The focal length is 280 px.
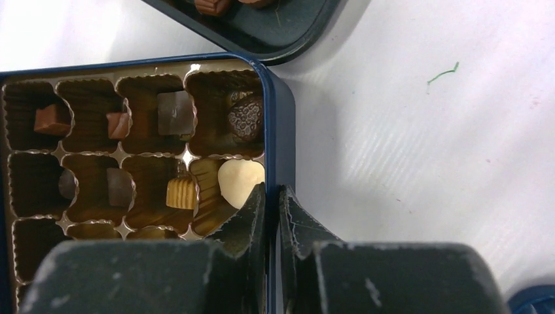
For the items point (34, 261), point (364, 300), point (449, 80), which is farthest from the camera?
point (34, 261)

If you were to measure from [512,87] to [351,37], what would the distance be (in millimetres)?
85

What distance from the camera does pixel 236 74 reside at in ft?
0.47

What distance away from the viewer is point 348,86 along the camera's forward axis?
16.8 centimetres

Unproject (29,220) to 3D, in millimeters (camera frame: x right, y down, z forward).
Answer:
(-147, 37, 167)

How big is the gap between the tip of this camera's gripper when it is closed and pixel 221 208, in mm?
41

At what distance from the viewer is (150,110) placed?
0.17 m

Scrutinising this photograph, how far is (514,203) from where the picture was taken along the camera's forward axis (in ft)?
0.46

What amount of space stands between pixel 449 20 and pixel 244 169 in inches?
5.33

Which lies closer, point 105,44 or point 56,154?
point 56,154

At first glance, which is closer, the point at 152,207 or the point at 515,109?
the point at 515,109

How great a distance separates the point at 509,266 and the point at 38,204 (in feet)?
0.88

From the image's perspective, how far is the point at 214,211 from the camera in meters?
0.17

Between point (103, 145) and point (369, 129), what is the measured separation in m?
0.17

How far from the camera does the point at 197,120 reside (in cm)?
15.7

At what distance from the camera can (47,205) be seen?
175 mm

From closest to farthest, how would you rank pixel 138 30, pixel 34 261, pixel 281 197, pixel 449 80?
pixel 281 197
pixel 449 80
pixel 34 261
pixel 138 30

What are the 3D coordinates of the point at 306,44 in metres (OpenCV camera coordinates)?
(0.017, -0.061, 0.153)

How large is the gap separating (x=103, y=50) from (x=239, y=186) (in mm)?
186

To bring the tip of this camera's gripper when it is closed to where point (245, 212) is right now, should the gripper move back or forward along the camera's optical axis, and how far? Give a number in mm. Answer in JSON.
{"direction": "back", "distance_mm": 47}

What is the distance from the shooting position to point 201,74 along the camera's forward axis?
144 millimetres

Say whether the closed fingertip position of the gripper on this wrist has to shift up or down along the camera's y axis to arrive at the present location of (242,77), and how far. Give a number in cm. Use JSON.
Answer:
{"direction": "up", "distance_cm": 5.8}

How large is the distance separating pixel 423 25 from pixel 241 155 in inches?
4.77

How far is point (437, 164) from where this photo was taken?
0.15 m

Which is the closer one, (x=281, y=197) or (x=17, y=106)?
(x=281, y=197)

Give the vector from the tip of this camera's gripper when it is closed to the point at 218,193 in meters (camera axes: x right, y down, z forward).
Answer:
(-0.033, 0.005, 0.022)

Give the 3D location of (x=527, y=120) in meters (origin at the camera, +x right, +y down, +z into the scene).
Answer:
(0.122, -0.018, 0.137)
